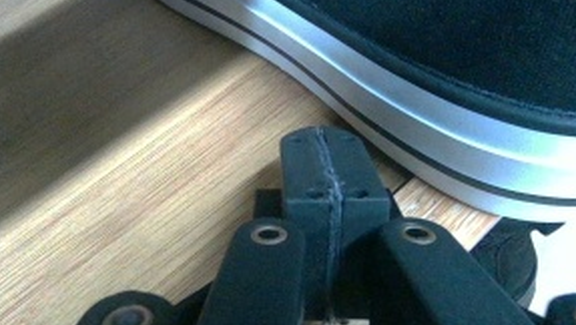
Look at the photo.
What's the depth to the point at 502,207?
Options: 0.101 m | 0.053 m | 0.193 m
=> 0.101 m
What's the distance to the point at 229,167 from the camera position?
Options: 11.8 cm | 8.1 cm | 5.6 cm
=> 11.8 cm
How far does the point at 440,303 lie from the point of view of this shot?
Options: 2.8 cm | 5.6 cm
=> 5.6 cm
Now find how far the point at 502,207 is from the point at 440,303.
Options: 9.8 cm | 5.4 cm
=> 5.4 cm
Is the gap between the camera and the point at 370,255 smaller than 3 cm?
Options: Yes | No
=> No
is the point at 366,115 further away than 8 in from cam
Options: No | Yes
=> No
